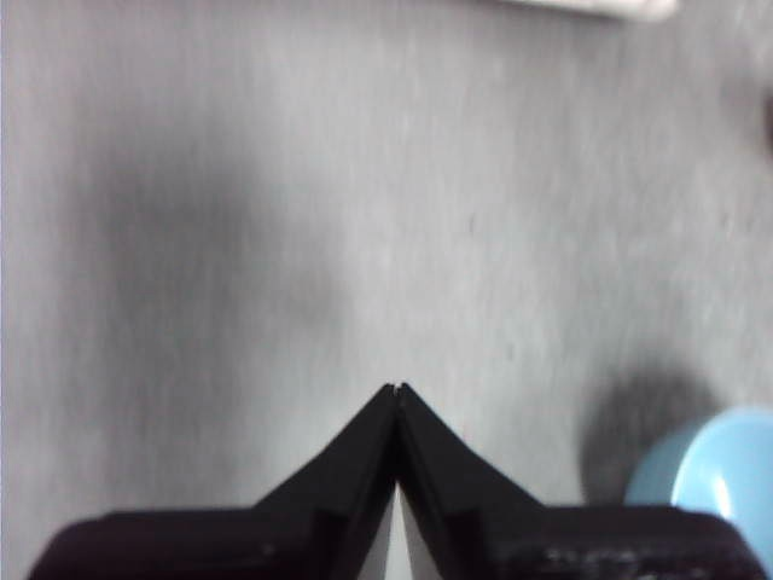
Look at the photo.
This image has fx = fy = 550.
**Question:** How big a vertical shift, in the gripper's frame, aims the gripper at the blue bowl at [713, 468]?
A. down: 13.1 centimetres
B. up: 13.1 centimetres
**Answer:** A.

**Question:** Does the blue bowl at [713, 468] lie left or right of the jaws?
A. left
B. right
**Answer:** B.

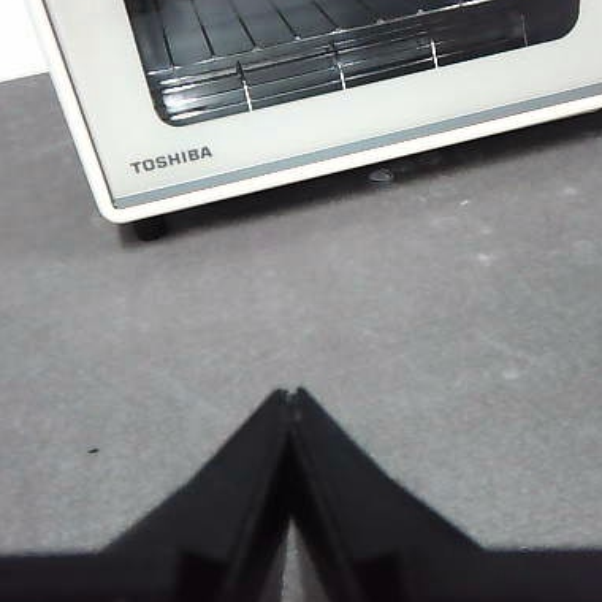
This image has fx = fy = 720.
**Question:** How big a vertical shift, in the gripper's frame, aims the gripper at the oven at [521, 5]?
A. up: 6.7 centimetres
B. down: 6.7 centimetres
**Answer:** A.

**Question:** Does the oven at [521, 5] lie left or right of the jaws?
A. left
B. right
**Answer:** B.

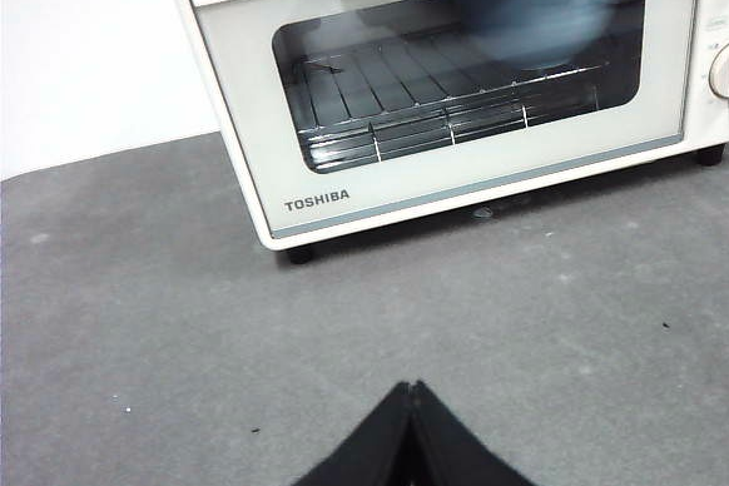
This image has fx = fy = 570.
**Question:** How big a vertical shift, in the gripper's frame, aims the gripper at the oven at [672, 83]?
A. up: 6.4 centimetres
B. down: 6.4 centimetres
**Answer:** A.

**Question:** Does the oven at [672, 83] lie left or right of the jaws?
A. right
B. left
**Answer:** A.

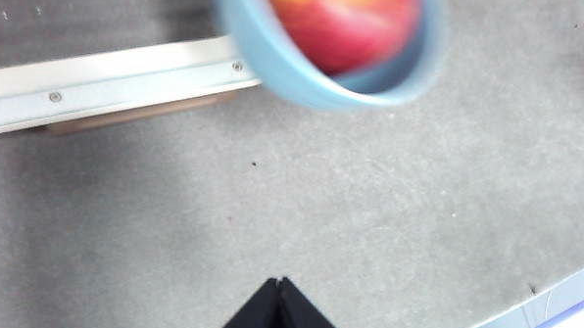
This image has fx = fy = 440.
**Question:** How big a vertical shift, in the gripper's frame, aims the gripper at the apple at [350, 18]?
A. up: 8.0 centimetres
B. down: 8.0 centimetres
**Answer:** A.

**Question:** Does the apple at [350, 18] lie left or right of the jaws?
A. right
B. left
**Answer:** A.

